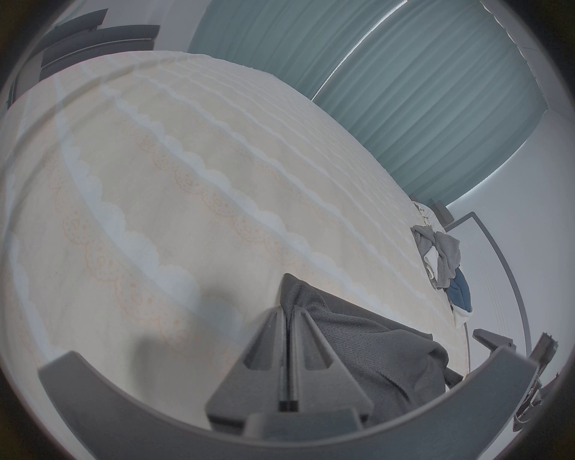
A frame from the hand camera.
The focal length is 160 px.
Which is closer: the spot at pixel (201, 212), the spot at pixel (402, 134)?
The closer one is the spot at pixel (201, 212).

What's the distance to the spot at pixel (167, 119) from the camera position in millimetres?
Maybe 113 millimetres.

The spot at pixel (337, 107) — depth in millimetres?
1046 millimetres from the camera.

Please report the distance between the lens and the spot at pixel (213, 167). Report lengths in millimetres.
Somewhere near 119 millimetres.

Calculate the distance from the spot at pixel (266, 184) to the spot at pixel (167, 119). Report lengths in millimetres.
130 millimetres or so.

